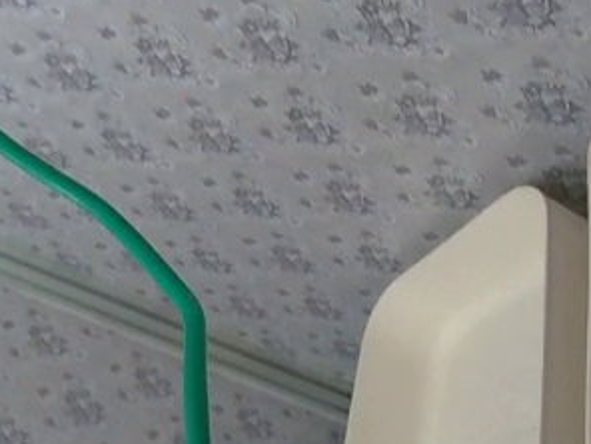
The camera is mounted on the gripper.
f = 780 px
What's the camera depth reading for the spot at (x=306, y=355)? approximately 92.1 cm
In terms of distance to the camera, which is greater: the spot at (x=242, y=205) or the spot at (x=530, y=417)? the spot at (x=242, y=205)
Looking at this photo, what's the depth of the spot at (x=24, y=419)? approximately 79.0 cm
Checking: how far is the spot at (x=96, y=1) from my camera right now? approximately 56.9 cm
